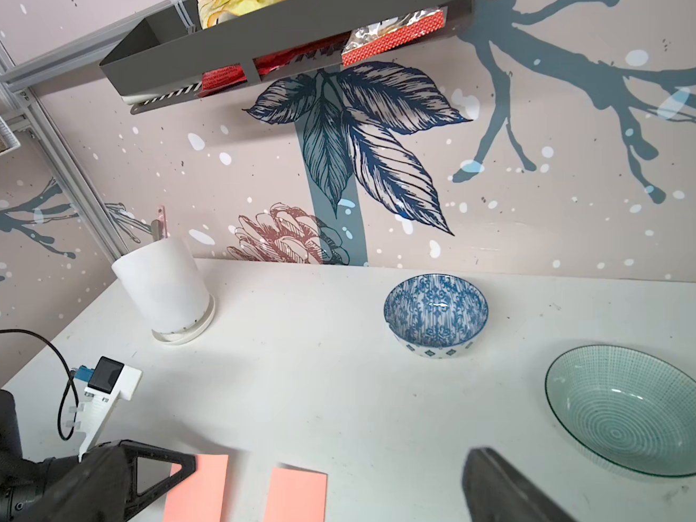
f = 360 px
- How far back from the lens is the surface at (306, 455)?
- Approximately 0.397 m
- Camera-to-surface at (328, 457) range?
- Approximately 0.394 m
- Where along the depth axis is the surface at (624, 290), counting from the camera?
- Approximately 0.509 m
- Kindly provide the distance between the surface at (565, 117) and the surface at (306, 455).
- Approximately 0.482 m
